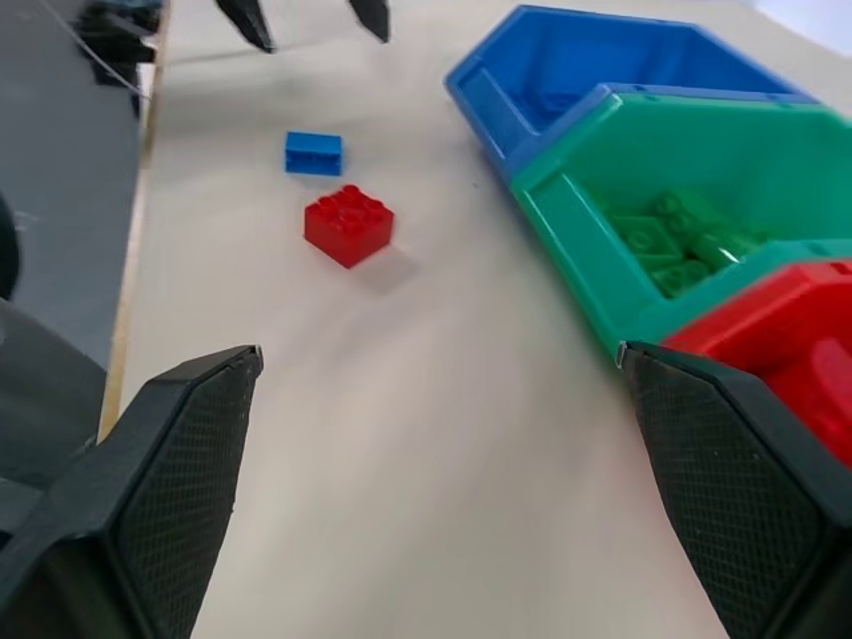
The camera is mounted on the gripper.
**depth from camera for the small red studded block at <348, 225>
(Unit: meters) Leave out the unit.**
0.250

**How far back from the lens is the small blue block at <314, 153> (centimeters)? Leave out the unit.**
29.8

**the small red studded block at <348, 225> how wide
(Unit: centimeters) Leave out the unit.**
3.9

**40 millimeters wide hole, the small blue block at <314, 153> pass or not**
Yes

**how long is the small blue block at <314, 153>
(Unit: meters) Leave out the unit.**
0.032

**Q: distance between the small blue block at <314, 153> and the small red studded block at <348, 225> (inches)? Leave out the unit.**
2.9

